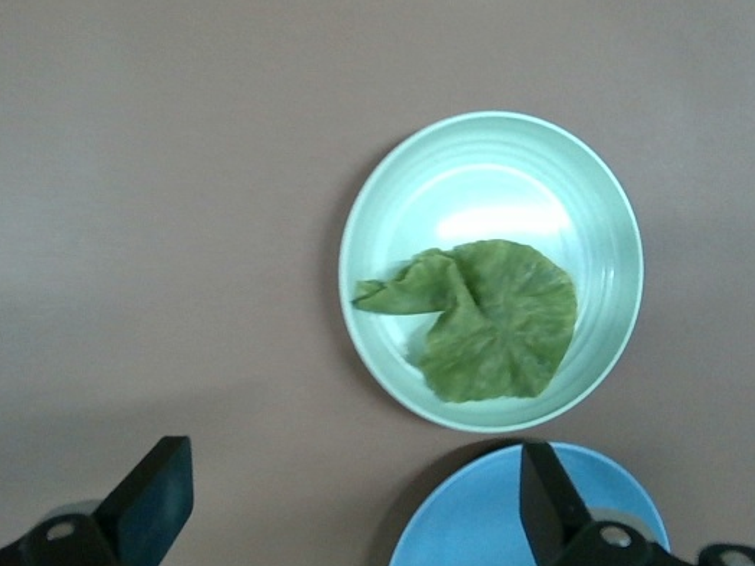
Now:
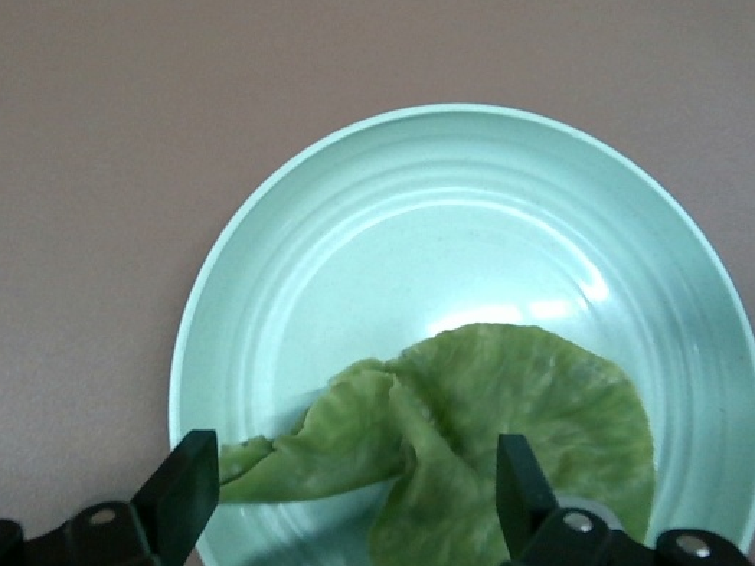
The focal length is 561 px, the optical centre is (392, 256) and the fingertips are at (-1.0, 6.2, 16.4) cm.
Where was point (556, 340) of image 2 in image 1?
[539, 255]
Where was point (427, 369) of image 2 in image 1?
[467, 259]
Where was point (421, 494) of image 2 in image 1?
[455, 320]
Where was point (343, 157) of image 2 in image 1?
[443, 133]
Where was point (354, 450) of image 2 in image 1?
[423, 294]
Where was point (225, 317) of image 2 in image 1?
[368, 215]
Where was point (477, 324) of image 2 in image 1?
[499, 240]
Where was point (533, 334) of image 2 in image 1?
[527, 250]
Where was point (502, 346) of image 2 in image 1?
[509, 253]
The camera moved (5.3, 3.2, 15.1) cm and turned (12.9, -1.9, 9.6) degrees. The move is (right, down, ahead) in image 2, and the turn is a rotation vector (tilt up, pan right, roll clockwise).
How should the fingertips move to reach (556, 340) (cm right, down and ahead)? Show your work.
Match in image 1: (539, 255)
Lens distortion: small, but the shift is too small to rely on once the turn is undone
Depth by eye ~ 20.1 cm
Right of the camera = (x - centre x) * depth / focal length = (556 - 392) * 20.1 / 561 = 5.9 cm
Down from the camera = (y - centre y) * depth / focal length = (340 - 256) * 20.1 / 561 = 3.0 cm
From the fingertips = (right, down, depth) - fingertips = (5.9, 3.0, 20.1) - (-1.0, 6.2, 16.4) = (6.9, -3.2, 3.7) cm
If I closed now, would that point be between the fingertips? no
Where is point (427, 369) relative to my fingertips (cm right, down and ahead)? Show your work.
Match in image 1: (467, 259)
Lens distortion: small
Without the rotation = (467, 259) rotated by (-12.9, 1.9, -9.6) degrees = (498, 373)
Disparity in x = 498 - 427 = 71 px
Pixels from centre = 498 - 392 = 106 px
Depth = (focal length * move right - pixels from centre * move ahead) / disparity = (561 * 5.3 - 106 * 15.1) / 71 = (2973.3 - 1600.6) / 71 = 1372.7 / 71 = 19.3 cm
Right of the camera = (x - centre x) * depth / focal length = (427 - 392) * 19.3 / 561 = 1.2 cm
Down from the camera = (y - centre y) * depth / focal length = (369 - 256) * 19.3 / 561 = 3.9 cm
From the fingertips = (right, down, depth) - fingertips = (1.2, 3.9, 19.3) - (-1.0, 6.2, 16.4) = (2.2, -2.3, 2.9) cm
If I closed now, would that point be between the fingertips? no
